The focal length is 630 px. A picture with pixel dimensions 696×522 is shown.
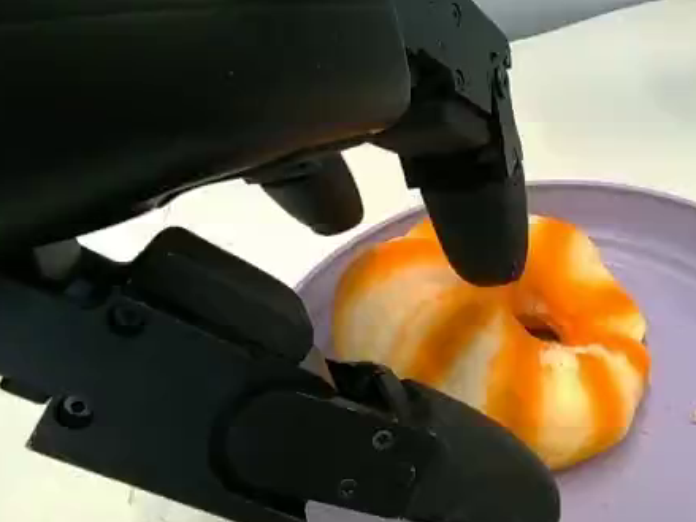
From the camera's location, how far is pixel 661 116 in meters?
0.307

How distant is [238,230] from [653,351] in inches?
7.78

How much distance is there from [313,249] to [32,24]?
0.234 metres

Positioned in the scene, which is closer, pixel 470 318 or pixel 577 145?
pixel 470 318

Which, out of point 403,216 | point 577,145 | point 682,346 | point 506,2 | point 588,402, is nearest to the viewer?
point 588,402

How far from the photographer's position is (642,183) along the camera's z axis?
0.892ft

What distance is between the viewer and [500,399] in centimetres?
16.7

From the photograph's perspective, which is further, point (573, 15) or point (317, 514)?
point (573, 15)

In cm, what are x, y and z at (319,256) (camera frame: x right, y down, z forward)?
(-1.2, -0.2, 28.6)

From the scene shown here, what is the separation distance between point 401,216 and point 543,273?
0.075 metres

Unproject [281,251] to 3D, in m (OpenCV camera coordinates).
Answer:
(-0.030, -0.004, 0.294)

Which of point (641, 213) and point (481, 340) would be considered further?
point (641, 213)

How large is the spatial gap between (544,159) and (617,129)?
0.145 feet

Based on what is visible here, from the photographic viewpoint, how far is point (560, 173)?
290 millimetres

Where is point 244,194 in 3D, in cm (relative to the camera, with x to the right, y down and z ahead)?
(-5.4, -3.5, 33.9)

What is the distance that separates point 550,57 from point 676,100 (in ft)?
0.300

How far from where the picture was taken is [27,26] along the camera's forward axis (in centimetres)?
5.7

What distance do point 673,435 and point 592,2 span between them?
338mm

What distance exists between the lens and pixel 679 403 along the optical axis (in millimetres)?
185

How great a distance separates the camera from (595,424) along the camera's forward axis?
167mm

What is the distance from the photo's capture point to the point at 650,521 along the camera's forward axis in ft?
0.530

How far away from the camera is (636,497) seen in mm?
167

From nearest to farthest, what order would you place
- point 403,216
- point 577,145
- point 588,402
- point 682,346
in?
point 588,402, point 682,346, point 403,216, point 577,145
